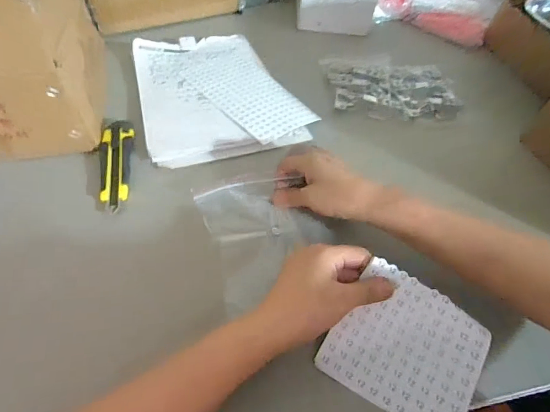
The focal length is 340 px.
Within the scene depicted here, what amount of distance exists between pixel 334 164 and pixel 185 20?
1.891ft

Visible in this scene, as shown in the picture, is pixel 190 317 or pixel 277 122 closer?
pixel 190 317

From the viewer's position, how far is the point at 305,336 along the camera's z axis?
0.28m

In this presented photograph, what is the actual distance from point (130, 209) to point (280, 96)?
30.1 cm

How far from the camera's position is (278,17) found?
76.3 centimetres

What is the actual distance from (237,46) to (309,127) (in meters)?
0.26

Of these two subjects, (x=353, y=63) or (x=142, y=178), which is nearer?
(x=142, y=178)

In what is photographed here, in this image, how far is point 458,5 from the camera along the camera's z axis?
0.76m

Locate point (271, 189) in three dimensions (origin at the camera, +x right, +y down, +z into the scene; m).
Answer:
(-0.004, -0.021, 0.431)

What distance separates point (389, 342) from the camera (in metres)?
0.32

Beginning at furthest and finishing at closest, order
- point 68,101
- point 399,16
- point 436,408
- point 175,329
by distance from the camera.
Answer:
point 399,16
point 68,101
point 175,329
point 436,408

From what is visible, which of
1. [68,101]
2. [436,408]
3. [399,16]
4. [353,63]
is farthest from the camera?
[399,16]

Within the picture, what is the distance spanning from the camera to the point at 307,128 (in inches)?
20.55

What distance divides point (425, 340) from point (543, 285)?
4.96 inches

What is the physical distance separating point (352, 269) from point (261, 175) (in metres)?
0.17

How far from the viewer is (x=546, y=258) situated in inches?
12.69

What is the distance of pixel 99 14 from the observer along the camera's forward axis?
2.041 ft

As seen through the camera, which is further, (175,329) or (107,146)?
(107,146)

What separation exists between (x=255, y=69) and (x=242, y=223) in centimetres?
32.7

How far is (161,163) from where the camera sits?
0.45 m

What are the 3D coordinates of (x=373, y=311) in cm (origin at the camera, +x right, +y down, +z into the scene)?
(9.4, 10.1, 33.2)

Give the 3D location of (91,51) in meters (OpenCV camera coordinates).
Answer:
(-0.279, -0.236, 0.506)

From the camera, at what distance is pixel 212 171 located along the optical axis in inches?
17.41
